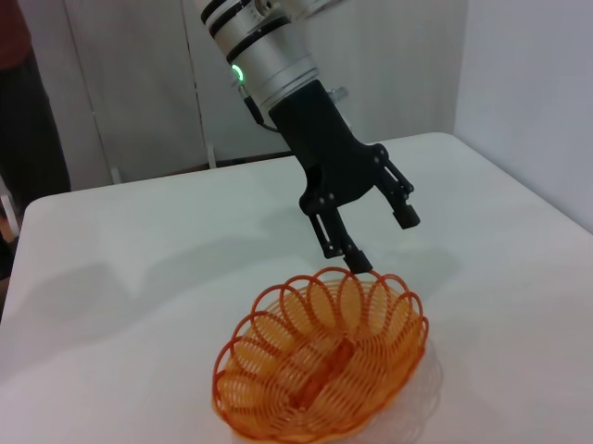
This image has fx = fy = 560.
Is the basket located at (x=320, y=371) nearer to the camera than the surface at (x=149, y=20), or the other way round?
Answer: the basket located at (x=320, y=371)
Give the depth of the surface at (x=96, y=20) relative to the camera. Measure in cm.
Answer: 166.2 centimetres
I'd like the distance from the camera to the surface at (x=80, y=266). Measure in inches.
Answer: 23.5 inches
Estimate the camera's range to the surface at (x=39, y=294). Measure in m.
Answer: 0.561 metres
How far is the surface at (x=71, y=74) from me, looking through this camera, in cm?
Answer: 172.7 centimetres
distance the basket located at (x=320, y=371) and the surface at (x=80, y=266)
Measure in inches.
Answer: 11.6 inches
